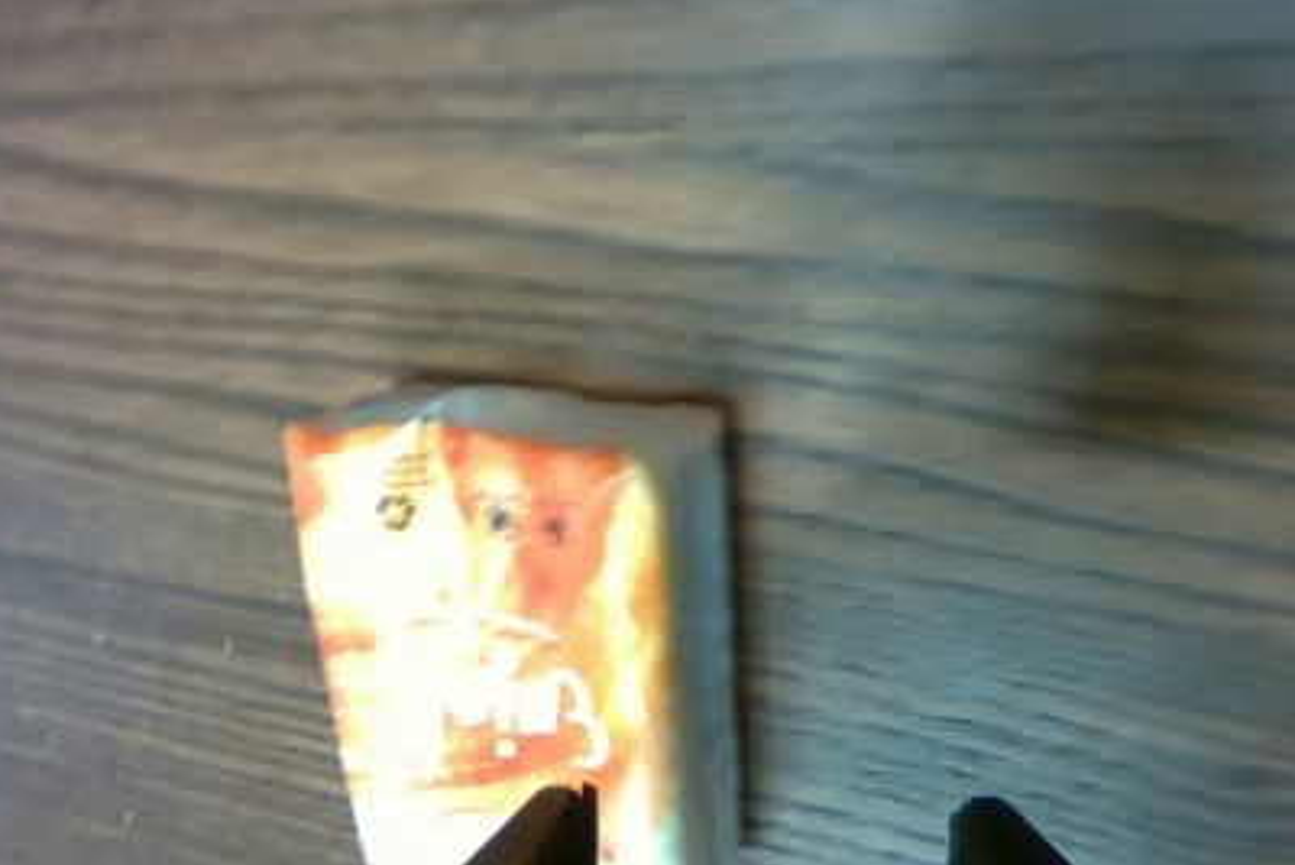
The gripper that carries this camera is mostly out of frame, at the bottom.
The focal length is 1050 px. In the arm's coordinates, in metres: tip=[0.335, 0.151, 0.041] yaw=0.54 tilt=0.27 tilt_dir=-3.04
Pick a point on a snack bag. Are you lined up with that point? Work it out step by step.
Snack bag: pixel (513, 510)
Going straight down, the gripper lands at: (872, 613)
Error right in the image: about -0.039 m
Error up in the image: about 0.018 m
Image right, in the arm's axes = (cos(yaw), sin(yaw)) = (cos(0.54), sin(0.54)) = (0.858, 0.514)
Image up, in the arm's axes = (-sin(yaw), cos(yaw)) = (-0.514, 0.858)
Move = error right * image right + error up * image up = -0.039 * (0.858, 0.514) + 0.018 * (-0.514, 0.858) = (-0.043, -0.005) m
Target = tip + move = (0.335, 0.151) + (-0.043, -0.005) = (0.292, 0.146) m
Length of the move = sqrt((-0.043)^2 + (-0.005)^2) = 0.043 m
Lined up (within 0.02 m)? 0.043 >= 0.02, so no
